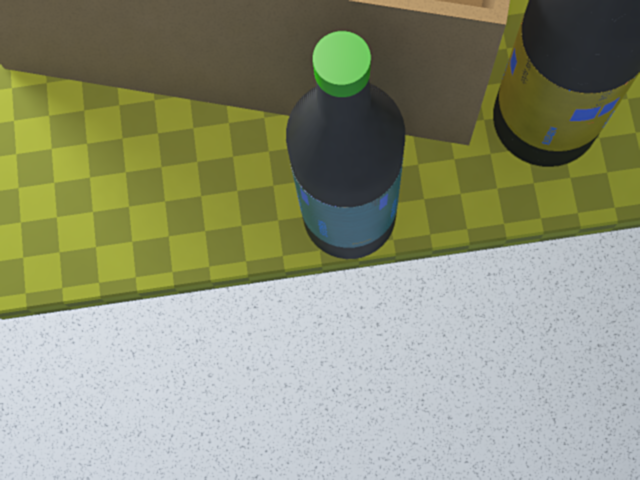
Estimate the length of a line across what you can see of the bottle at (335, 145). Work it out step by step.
Real span ≈ 7.4 cm
Opposite edges: (286, 145), (404, 145)
Apparent span = 404 − 286 = 118 px
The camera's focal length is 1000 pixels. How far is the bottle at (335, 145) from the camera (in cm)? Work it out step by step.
Distance from the camera = focal length × real span ÷ apparent span = 1000 × 7.4 ÷ 118 = 62.7 cm
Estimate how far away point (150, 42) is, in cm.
74.3
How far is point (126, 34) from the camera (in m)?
0.74
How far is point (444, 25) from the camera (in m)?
0.63
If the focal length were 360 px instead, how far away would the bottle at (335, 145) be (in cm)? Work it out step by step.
Distance from the camera = focal length × real span ÷ apparent span = 360 × 7.4 ÷ 118 = 22.6 cm
